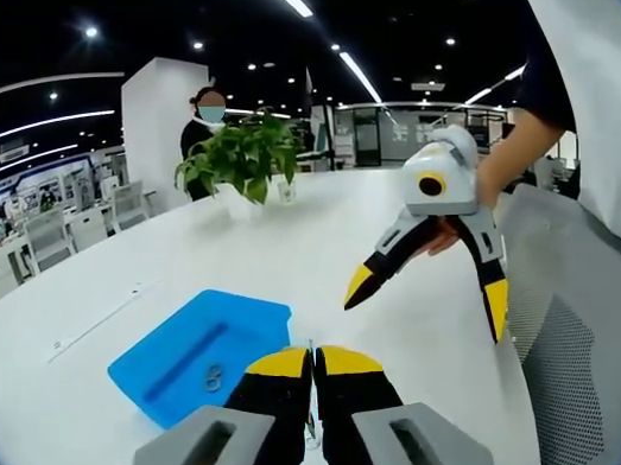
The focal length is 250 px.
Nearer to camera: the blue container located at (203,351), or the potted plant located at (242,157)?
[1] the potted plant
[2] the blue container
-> [2]
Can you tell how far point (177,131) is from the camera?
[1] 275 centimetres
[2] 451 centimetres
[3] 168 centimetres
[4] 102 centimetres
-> [1]
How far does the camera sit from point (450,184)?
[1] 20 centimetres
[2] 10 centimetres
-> [1]
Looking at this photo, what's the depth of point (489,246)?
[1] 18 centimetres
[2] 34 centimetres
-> [1]
